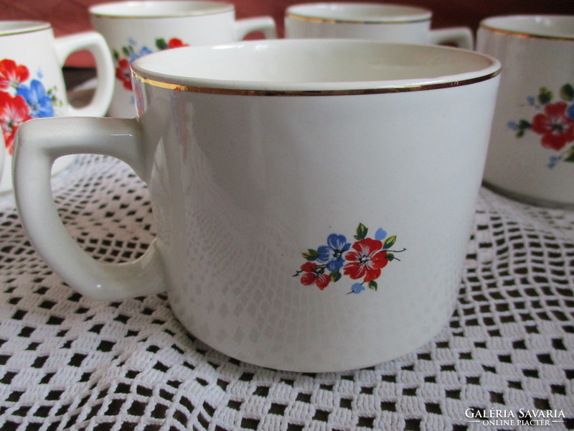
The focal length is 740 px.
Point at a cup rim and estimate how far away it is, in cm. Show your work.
Position in the image: (311, 87)
Edge pixels: (133, 73), (498, 70)
Apparent span = √((498 − 133)² + (73 − 70)²) = 365 px
True span ≈ 8.2 cm
Depth = focal length × true span / apparent span = 740 × 8.2 / 365 = 16.6 cm
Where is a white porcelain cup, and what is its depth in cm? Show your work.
Position in the image: (288, 194)
Edge pixels: (19, 208), (478, 183)
Apparent span = √((478 − 19)² + (208 − 183)²) = 460 px
True span ≈ 11.3 cm
Depth = focal length × true span / apparent span = 740 × 11.3 / 460 = 18.2 cm
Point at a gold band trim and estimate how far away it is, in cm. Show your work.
Position in the image: (313, 92)
Edge pixels: (135, 77), (499, 72)
Apparent span = √((499 − 135)² + (77 − 72)²) = 364 px
True span ≈ 8.3 cm
Depth = focal length × true span / apparent span = 740 × 8.3 / 364 = 16.9 cm
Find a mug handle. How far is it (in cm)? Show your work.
Position in the image: (48, 219)
Edge pixels: (52, 118), (113, 299)
Apparent span = √((113 − 52)² + (299 − 118)²) = 191 px
True span ≈ 5.0 cm
Depth = focal length × true span / apparent span = 740 × 5.0 / 191 = 19.4 cm
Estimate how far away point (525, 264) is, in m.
0.24
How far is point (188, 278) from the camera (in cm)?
19.6
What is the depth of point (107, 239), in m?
0.26
